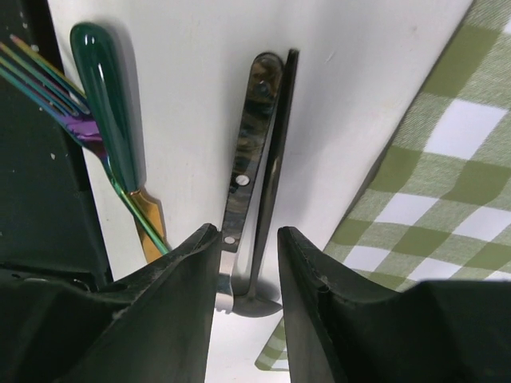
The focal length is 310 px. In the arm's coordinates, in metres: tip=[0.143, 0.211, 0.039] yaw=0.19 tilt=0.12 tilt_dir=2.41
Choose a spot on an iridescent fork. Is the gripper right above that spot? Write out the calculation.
Iridescent fork: at (46, 87)
Where the gripper would land: (251, 196)
Offset right in the image ≈ -0.081 m
Offset up in the image ≈ 0.059 m
Image right, in the arm's axes = (cos(yaw), sin(yaw)) = (cos(0.19), sin(0.19)) = (0.982, 0.189)
Image up, in the arm's axes = (-sin(yaw), cos(yaw)) = (-0.189, 0.982)
Move = offset right * image right + offset up * image up = -0.081 * (0.982, 0.189) + 0.059 * (-0.189, 0.982) = (-0.091, 0.043) m
Target = tip + move = (0.143, 0.211) + (-0.091, 0.043) = (0.052, 0.254) m
Length of the move = sqrt((-0.091)^2 + 0.043^2) = 0.101 m
Lined up (within 0.02 m)? 0.101 >= 0.02, so no
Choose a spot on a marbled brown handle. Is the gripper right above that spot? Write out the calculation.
Marbled brown handle: at (265, 77)
Where the gripper would land: (251, 196)
Offset right in the image ≈ 0.005 m
Offset up in the image ≈ 0.065 m
Image right, in the arm's axes = (cos(yaw), sin(yaw)) = (cos(0.19), sin(0.19)) = (0.982, 0.189)
Image up, in the arm's axes = (-sin(yaw), cos(yaw)) = (-0.189, 0.982)
Move = offset right * image right + offset up * image up = 0.005 * (0.982, 0.189) + 0.065 * (-0.189, 0.982) = (-0.007, 0.065) m
Target = tip + move = (0.143, 0.211) + (-0.007, 0.065) = (0.136, 0.276) m
Length of the move = sqrt((-0.007)^2 + 0.065^2) = 0.065 m
Lined up (within 0.02 m)? 0.065 >= 0.02, so no
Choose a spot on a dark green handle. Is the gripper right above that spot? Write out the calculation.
Dark green handle: at (93, 45)
Where the gripper would land: (251, 196)
Offset right in the image ≈ -0.054 m
Offset up in the image ≈ 0.078 m
Image right, in the arm's axes = (cos(yaw), sin(yaw)) = (cos(0.19), sin(0.19)) = (0.982, 0.189)
Image up, in the arm's axes = (-sin(yaw), cos(yaw)) = (-0.189, 0.982)
Move = offset right * image right + offset up * image up = -0.054 * (0.982, 0.189) + 0.078 * (-0.189, 0.982) = (-0.068, 0.066) m
Target = tip + move = (0.143, 0.211) + (-0.068, 0.066) = (0.075, 0.277) m
Length of the move = sqrt((-0.068)^2 + 0.066^2) = 0.095 m
Lined up (within 0.02 m)? 0.095 >= 0.02, so no
